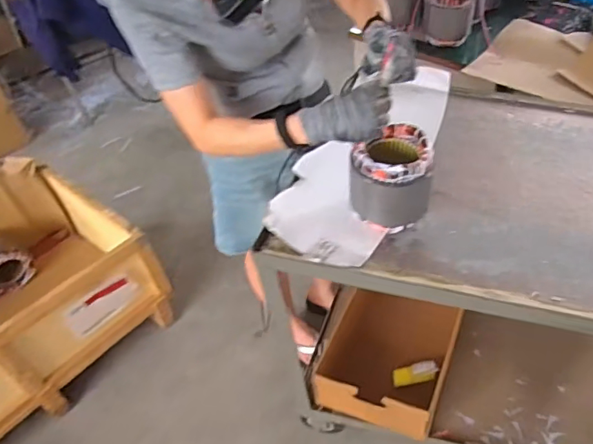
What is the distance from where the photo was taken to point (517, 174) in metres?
1.034

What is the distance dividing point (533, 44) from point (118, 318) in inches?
63.93

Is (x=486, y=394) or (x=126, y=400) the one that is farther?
(x=126, y=400)

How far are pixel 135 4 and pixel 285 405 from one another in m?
1.173

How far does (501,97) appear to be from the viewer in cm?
125.8

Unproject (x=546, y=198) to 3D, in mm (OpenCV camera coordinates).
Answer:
(539, -52, 981)

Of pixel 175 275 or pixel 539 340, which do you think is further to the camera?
pixel 175 275

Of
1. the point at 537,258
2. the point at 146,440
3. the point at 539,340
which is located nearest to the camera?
the point at 537,258

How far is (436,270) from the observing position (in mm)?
892

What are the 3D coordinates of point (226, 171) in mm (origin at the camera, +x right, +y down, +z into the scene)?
(-140, -114, 1146)

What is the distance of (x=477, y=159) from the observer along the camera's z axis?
3.518ft

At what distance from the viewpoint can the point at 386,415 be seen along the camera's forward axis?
4.000 feet

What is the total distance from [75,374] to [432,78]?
1425mm

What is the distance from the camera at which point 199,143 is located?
96.1cm

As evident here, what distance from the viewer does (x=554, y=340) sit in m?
1.382

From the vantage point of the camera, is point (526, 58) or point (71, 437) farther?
point (71, 437)

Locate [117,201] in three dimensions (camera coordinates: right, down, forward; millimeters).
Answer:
(-860, -115, 2749)

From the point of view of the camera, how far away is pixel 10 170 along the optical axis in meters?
1.967

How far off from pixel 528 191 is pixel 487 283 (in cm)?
27.6

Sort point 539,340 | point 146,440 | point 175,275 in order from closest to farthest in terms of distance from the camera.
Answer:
point 539,340, point 146,440, point 175,275

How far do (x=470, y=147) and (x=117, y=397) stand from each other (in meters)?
1.375

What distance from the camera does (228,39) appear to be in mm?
900

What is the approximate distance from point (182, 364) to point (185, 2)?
1.246m
